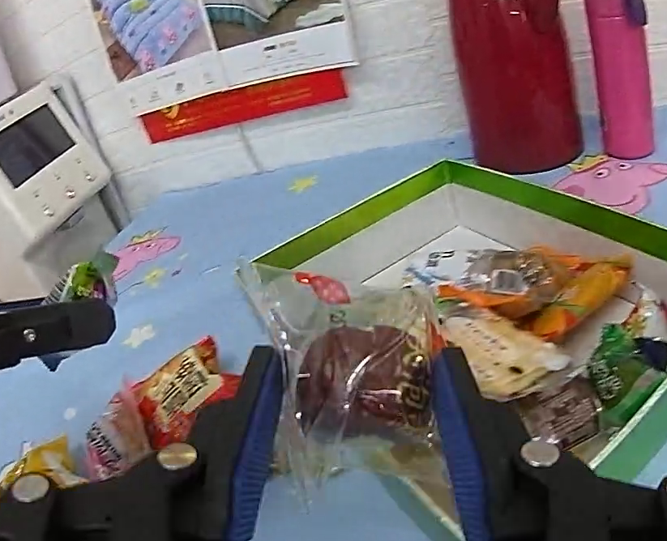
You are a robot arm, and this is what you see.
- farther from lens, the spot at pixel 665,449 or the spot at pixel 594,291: spot at pixel 594,291
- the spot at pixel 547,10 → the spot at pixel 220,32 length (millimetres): 440
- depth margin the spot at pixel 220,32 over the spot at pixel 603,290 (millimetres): 350
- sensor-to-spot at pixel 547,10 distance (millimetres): 397
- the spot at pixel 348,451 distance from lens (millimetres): 125
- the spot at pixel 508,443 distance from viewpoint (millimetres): 83
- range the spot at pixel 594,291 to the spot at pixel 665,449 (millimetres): 108
